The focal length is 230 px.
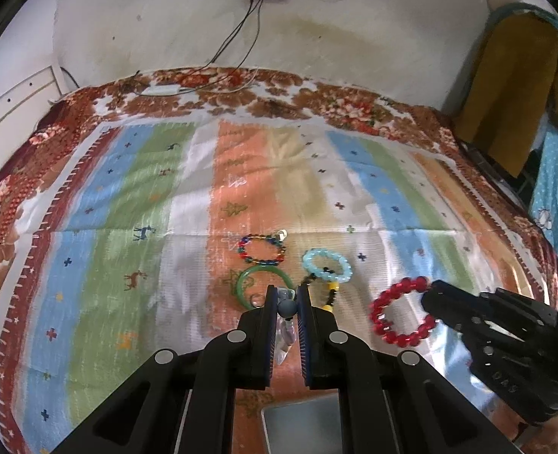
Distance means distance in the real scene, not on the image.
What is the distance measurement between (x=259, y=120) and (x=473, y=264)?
2.217ft

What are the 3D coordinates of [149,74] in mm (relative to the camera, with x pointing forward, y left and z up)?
(694, 533, 626)

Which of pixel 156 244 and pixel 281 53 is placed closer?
pixel 156 244

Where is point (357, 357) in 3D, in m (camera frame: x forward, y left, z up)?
(0.063, -0.025, -0.042)

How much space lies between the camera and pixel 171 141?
1.586ft

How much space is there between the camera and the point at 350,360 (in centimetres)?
6.2

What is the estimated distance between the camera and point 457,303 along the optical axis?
0.120m

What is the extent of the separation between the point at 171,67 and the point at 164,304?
943mm

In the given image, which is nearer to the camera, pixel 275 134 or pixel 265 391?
pixel 265 391

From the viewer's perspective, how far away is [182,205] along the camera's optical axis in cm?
35.7

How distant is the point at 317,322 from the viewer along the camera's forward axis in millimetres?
86

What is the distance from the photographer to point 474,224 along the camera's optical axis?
1.674 ft

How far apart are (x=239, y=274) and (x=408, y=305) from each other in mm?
252

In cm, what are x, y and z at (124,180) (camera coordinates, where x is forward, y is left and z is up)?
(37.4, 30.0, 9.1)

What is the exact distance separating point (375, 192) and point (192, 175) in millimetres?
380

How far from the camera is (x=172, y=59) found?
2.297 ft

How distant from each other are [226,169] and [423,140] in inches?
34.65

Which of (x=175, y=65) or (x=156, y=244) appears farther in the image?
(x=175, y=65)

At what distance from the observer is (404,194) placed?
0.508 meters

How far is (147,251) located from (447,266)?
1.736 feet

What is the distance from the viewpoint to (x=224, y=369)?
2.37 inches

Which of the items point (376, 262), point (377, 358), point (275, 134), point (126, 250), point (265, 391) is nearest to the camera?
point (377, 358)

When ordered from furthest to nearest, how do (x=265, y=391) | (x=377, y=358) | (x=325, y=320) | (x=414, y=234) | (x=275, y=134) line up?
(x=275, y=134)
(x=414, y=234)
(x=265, y=391)
(x=325, y=320)
(x=377, y=358)
